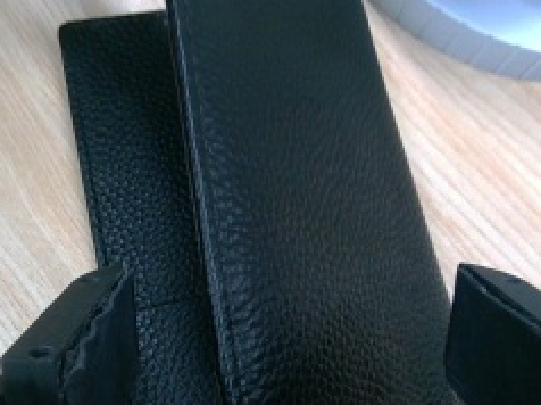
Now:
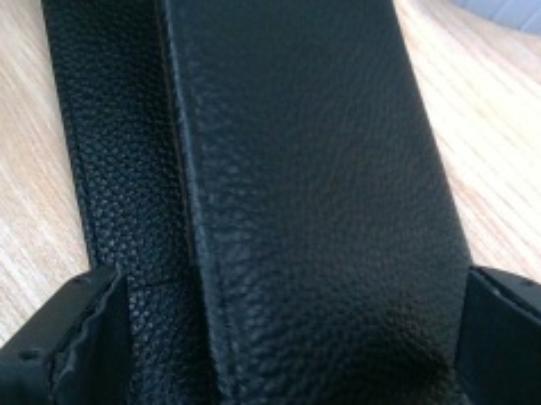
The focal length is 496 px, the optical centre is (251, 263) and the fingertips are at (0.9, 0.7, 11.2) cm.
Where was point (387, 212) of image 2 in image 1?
[369, 243]
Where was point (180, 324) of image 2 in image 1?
[181, 340]
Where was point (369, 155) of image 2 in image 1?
[353, 193]
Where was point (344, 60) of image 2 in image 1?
[332, 108]
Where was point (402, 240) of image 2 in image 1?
[381, 269]
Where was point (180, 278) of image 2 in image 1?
[181, 299]
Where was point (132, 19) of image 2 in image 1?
[142, 65]
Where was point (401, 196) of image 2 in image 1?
[381, 229]
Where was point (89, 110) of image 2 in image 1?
[103, 147]
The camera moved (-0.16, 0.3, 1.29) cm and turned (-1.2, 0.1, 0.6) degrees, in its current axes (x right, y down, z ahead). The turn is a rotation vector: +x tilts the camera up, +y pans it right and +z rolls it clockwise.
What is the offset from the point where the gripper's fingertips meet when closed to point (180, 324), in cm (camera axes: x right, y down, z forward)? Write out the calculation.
Same point in image 1: (181, 340)
Lens distortion: small
With the camera's turn undone = (181, 340) rotated by (1.2, -0.1, -0.6) degrees = (181, 330)
Disparity in y = 330 - 324 = 6 px, too small to triangulate
Depth by eye ≈ 10.6 cm
Right of the camera = (x - centre x) * depth / focal length = (180 - 251) * 10.6 / 496 = -1.5 cm
Down from the camera = (y - centre y) * depth / focal length = (324 - 263) * 10.6 / 496 = 1.3 cm
From the fingertips = (right, down, depth) - fingertips = (-1.5, 1.3, 10.6) - (0.9, 0.7, 11.2) = (-2.4, 0.6, -0.6) cm
Is that point where the fingertips would close? maybe
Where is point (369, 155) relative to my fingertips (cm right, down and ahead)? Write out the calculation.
Same point in image 1: (353, 193)
Lens distortion: small
With the camera's turn undone = (353, 193) rotated by (1.2, -0.1, -0.6) degrees = (352, 181)
Disparity in y = 181 - 155 = 26 px
Pixels from centre = 181 - 263 = -82 px
Depth = (focal length * move down - pixels from centre * move ahead) / disparity = (496 * 0.3 - (-82) * 1.29) / 26 = (148.8 - (-105.78)) / 26 = 254.58 / 26 = 9.8 cm
Right of the camera = (x - centre x) * depth / focal length = (369 - 251) * 9.8 / 496 = 2.3 cm
Down from the camera = (y - centre y) * depth / focal length = (155 - 263) * 9.8 / 496 = -2.1 cm
From the fingertips = (right, down, depth) - fingertips = (2.3, -2.1, 9.8) - (0.9, 0.7, 11.2) = (1.4, -2.8, -1.4) cm
Is that point where the fingertips would close? no
